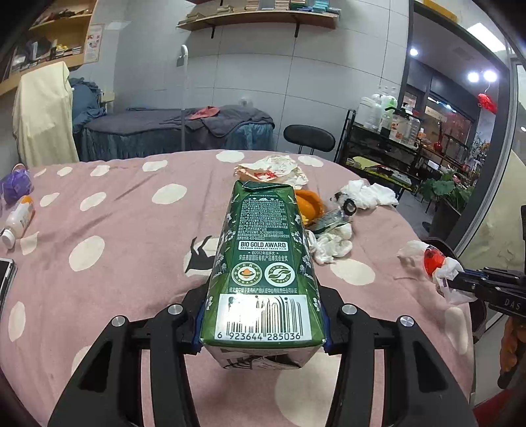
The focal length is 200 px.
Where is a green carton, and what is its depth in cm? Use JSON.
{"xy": [262, 319], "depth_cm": 6.6}
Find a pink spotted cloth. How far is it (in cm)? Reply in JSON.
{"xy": [105, 248], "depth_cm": 21.8}
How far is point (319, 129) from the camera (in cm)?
106.1
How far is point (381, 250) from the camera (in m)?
0.290
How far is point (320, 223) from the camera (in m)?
0.297
